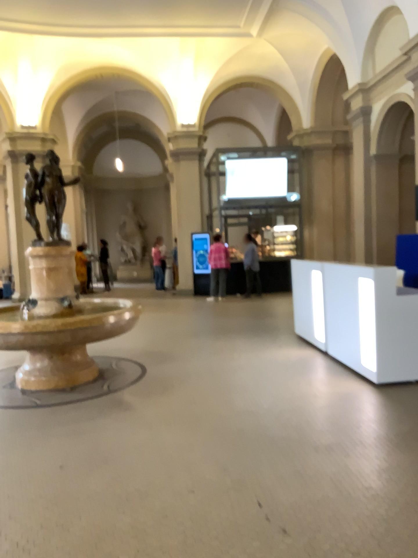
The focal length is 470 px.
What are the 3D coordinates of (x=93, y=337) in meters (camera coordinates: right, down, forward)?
(-1.15, 0.60, 4.66)

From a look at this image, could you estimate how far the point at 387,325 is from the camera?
4.47 meters

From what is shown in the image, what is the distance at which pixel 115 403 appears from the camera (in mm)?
4367

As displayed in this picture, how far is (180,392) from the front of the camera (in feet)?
15.2

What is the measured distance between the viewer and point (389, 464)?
301 centimetres

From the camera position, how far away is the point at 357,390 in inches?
176

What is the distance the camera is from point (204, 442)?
3.44m

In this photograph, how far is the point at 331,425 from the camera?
367 cm

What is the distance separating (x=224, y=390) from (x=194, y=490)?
6.19ft

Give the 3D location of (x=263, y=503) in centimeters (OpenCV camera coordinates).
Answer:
(30, 125, 260)

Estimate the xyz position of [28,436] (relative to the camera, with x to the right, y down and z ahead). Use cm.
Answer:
(-143, 124, 369)

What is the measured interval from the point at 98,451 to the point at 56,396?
1366 mm

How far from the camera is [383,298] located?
4445 millimetres

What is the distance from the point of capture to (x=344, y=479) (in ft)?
9.27

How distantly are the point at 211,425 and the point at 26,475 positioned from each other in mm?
1409

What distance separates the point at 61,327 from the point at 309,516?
123 inches
